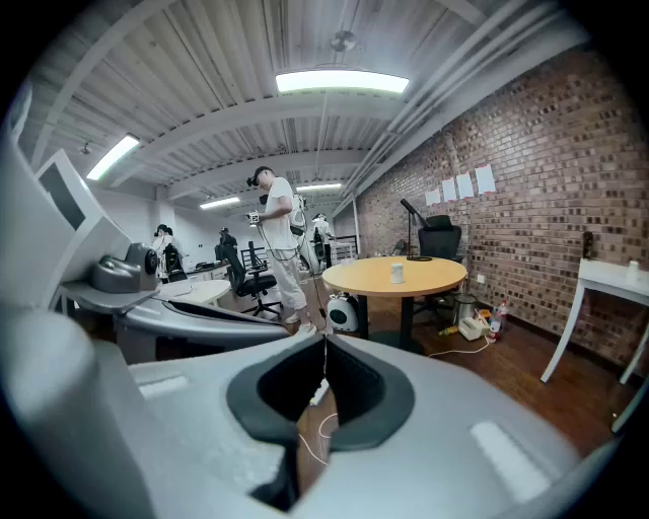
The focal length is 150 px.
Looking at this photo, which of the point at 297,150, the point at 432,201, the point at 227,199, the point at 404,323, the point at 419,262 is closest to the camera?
the point at 404,323

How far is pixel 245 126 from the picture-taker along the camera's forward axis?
6.205ft

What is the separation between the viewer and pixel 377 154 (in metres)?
2.735

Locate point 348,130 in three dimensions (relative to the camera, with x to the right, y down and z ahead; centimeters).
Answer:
(43.6, -248.8, 244.4)

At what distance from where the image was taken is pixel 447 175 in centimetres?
161.8

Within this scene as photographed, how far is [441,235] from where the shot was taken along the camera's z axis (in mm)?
1495

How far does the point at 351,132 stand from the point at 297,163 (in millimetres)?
1318

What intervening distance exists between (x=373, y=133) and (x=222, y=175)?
343.3 centimetres

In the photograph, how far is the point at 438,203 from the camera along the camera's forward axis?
6.245ft

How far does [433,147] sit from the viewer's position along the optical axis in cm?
170.3

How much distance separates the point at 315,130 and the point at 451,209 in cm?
266.4

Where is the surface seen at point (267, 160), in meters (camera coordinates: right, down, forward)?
(-1.309, -2.179, 2.952)

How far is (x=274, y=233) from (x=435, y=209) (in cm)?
231.2

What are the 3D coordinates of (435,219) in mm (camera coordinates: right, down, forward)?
(1275, -450, 1528)

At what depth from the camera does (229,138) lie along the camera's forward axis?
2.056m

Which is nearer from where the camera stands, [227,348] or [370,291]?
[227,348]

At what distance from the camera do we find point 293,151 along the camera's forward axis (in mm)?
2983

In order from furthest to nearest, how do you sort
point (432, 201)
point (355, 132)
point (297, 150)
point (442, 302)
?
1. point (297, 150)
2. point (355, 132)
3. point (432, 201)
4. point (442, 302)

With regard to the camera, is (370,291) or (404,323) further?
(404,323)

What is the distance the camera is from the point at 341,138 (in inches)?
106.73

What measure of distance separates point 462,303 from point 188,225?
6.404 meters

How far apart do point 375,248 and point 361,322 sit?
3548 mm
